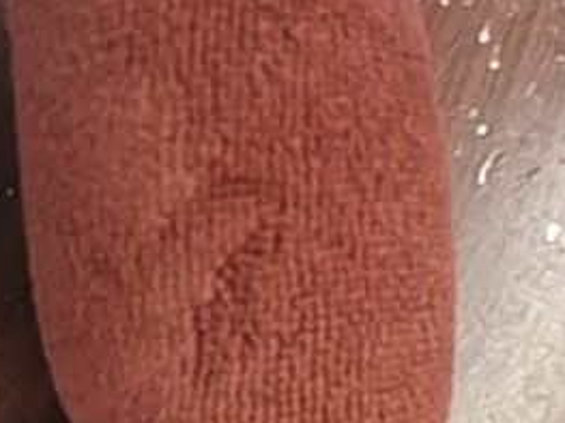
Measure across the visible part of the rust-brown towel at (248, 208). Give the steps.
Actual span ~ 4.7 cm
Edge pixels: (29, 230), (448, 188)
Apparent span = sqrt((448 - 29)**2 + (230 - 188)**2) = 421 px
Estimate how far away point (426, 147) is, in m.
0.078
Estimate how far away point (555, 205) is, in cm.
13.7
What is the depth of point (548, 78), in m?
0.144
